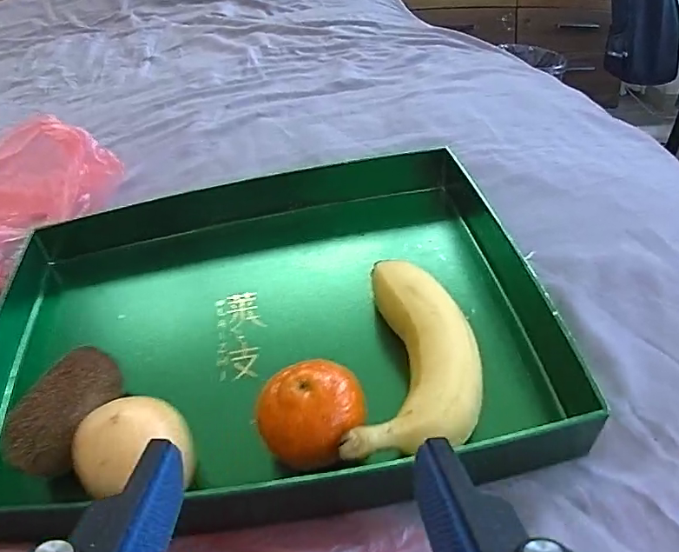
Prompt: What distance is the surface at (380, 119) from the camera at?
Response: From where the picture was taken, the surface at (380, 119) is about 46.4 cm away.

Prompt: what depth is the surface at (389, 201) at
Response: In camera coordinates, the surface at (389, 201) has a depth of 35.8 cm.

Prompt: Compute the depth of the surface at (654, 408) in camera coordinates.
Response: Looking through the camera, the surface at (654, 408) is about 21.3 cm away.

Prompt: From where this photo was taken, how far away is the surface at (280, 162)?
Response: Measured from the camera, the surface at (280, 162) is 41.1 cm away.

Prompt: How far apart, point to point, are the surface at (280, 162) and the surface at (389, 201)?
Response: In the real scene, the surface at (280, 162) and the surface at (389, 201) are separated by 10.3 cm, point to point.

